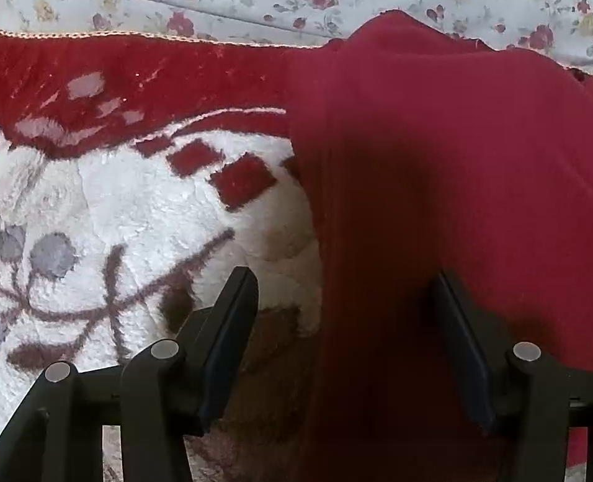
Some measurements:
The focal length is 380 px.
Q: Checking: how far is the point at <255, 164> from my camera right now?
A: It's about 18.2 centimeters away.
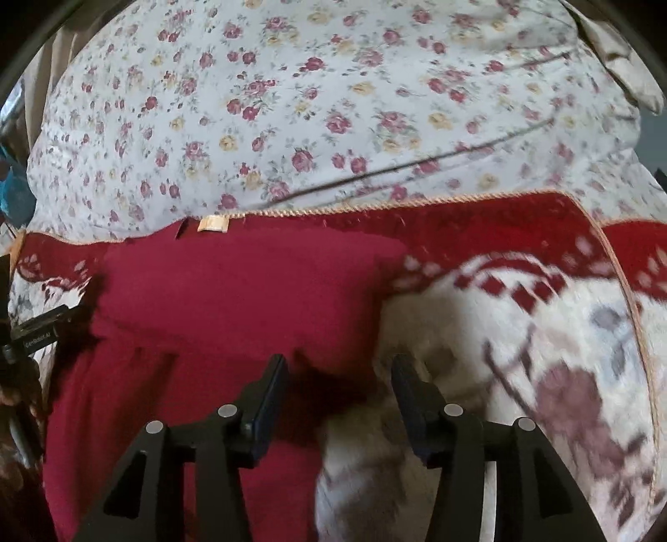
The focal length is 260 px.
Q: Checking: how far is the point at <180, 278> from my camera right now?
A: It's about 20.3 centimeters away.
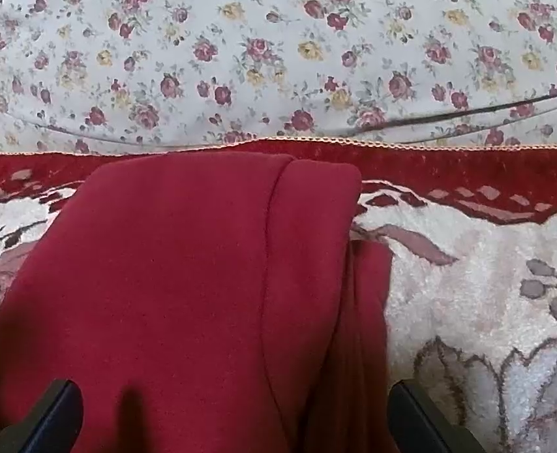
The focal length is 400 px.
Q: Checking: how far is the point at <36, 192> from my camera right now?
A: It's about 39.5 centimeters away.
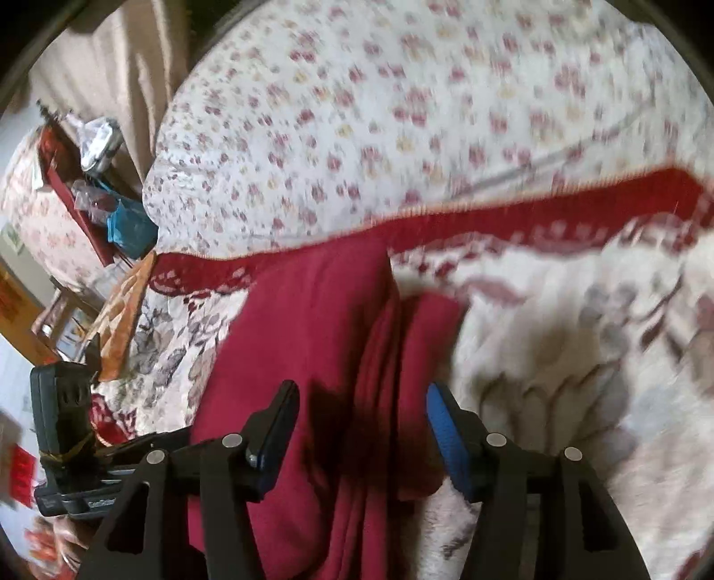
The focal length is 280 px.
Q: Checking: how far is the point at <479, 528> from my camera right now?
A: It's about 4.6 centimeters away.
